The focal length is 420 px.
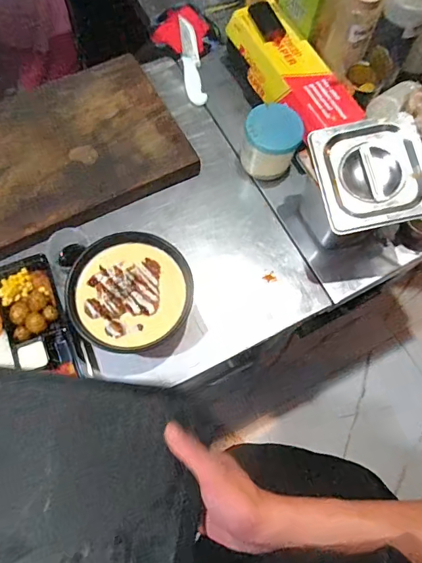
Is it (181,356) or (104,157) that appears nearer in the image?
(181,356)

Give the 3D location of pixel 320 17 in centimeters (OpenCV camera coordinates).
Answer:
(20.0, -48.3, 77.3)

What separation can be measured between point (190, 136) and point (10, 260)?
414 millimetres

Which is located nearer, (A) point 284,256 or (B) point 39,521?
(B) point 39,521

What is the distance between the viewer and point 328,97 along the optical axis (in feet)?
2.541

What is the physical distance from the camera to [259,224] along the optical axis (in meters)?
0.797

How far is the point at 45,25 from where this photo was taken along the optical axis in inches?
44.51

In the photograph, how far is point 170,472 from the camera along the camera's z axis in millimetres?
435

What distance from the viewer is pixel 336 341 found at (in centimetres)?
146.4

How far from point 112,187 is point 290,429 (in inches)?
41.03

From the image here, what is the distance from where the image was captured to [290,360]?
1449mm

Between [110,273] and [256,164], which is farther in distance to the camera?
[256,164]

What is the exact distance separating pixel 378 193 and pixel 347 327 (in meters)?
0.895

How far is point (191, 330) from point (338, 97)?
0.500 meters

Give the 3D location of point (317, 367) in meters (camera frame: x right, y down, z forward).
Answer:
(0.368, 0.295, 1.455)

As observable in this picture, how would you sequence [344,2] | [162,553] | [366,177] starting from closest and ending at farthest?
[162,553]
[366,177]
[344,2]

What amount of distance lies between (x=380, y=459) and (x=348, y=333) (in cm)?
43.5

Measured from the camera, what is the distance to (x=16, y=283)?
696mm

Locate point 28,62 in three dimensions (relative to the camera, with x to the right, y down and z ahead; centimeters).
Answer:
(-51.6, -62.0, 119.5)

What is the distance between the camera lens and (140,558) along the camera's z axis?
0.412 m

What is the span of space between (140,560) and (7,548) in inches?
4.88

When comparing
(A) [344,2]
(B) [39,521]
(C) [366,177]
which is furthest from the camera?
(A) [344,2]

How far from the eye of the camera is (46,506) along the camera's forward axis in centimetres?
38.1
